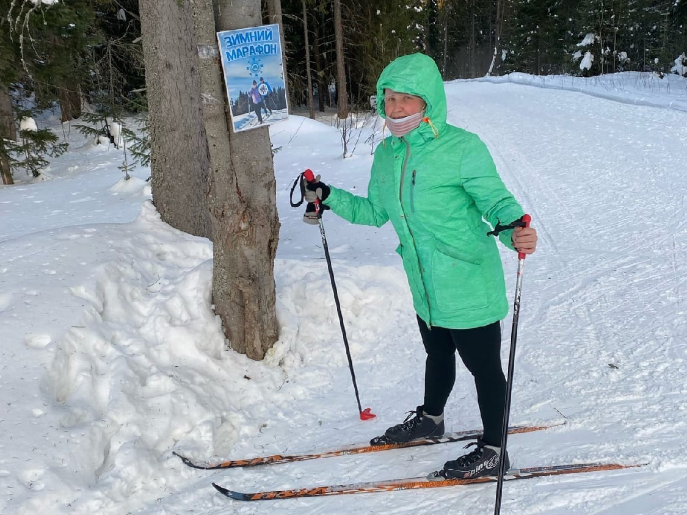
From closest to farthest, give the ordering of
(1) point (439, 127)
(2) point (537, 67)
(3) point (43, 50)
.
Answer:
(1) point (439, 127), (3) point (43, 50), (2) point (537, 67)

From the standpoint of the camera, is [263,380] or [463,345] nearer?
[463,345]

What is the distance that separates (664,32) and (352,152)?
59.9 feet

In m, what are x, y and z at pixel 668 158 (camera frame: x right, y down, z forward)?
(5.21, -1.59, 8.57)

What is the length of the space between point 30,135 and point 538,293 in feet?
33.9

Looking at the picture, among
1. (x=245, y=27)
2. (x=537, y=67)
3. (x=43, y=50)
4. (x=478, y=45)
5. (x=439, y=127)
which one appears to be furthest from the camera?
(x=478, y=45)

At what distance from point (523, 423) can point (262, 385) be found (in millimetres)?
1763

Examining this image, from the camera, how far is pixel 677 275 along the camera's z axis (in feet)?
16.2

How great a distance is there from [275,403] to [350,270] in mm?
1620

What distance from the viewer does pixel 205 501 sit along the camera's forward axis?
2.89 m

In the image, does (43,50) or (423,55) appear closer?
(423,55)

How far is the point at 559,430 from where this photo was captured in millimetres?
3122

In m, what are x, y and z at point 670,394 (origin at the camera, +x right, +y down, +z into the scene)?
(2.02, 0.84, 3.29)

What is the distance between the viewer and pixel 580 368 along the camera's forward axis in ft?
12.4

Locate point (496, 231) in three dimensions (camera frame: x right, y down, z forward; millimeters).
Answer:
(690, -117, 2415)

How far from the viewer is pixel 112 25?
1670 cm

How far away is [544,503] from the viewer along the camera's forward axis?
2.57m

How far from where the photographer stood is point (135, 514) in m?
2.76

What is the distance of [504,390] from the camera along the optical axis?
272cm

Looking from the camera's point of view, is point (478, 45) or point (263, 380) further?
point (478, 45)

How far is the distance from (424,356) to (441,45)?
173ft

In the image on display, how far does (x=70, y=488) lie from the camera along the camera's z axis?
271 cm

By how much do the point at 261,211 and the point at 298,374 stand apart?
124cm
